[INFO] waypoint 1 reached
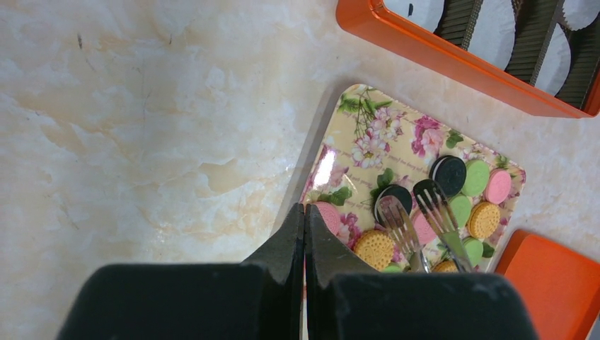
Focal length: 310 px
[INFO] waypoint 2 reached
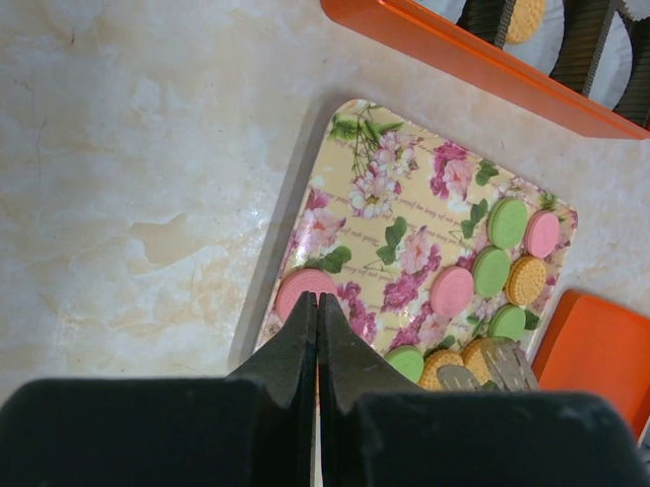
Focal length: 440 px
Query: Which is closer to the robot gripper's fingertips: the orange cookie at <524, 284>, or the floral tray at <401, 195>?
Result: the floral tray
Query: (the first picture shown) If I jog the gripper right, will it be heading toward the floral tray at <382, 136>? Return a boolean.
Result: true
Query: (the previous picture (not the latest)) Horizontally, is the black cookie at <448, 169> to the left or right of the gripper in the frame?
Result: right
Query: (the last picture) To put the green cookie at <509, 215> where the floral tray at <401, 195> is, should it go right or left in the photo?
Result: left
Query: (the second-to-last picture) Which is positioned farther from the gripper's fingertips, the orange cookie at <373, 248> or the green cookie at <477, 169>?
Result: the green cookie
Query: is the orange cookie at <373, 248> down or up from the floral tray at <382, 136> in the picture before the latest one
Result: down
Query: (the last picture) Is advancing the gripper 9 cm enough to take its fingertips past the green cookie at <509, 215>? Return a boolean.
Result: false
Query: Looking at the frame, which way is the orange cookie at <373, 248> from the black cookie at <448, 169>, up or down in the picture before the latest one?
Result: down
